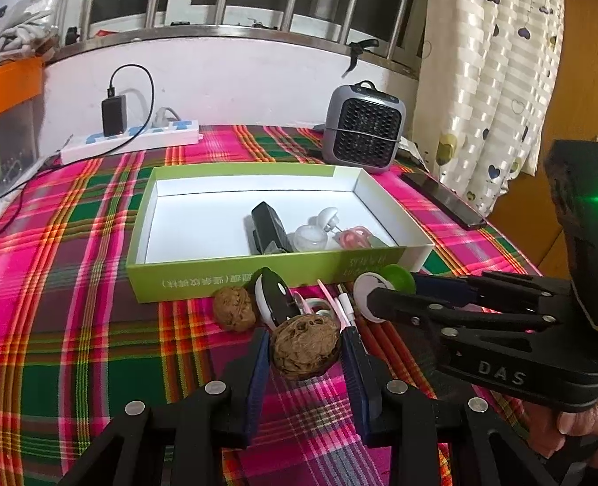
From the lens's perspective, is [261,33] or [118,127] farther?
[261,33]

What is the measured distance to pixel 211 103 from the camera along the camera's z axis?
0.49 metres

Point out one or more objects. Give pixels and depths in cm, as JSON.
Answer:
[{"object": "walnut", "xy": [306, 345], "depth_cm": 10.3}, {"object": "box", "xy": [227, 273], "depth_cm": 16.7}]

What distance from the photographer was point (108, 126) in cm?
34.2

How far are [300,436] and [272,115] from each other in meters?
0.58

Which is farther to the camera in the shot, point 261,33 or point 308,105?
point 308,105

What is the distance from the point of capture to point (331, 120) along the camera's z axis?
37.2 centimetres

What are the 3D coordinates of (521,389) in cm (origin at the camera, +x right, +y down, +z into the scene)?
(8.2, 5.1, 6.3)

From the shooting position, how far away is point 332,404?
5.26 inches

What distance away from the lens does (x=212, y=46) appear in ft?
1.35

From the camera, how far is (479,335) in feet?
0.28

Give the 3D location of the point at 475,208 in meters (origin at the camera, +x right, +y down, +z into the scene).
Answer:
(0.655, -0.142, 0.857)

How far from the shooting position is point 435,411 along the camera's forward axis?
0.206 ft

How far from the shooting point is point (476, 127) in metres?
0.68

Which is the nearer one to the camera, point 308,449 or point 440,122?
point 308,449

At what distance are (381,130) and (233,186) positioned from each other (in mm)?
236

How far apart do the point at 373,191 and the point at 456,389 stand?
22.7cm

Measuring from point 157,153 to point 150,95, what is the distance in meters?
0.18
